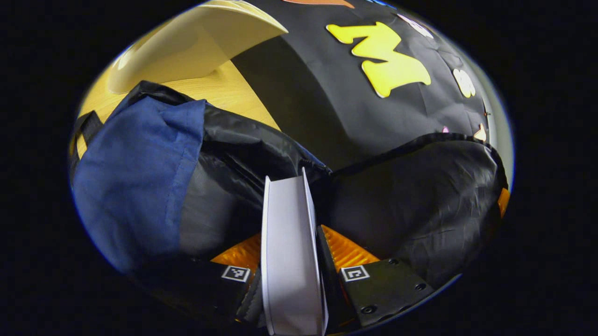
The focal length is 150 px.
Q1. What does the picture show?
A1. A gripper with orange and black fingers holds a pale, book-like object in front of dark bags or fabric and a black surface with a yellow letter M.

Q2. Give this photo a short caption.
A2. Gripper holding a white book-like object

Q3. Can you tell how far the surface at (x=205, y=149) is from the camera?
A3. Close to 0.135 meters.

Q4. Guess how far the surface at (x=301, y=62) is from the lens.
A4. Close to 0.302 meters.

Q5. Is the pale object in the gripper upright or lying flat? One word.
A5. Upright

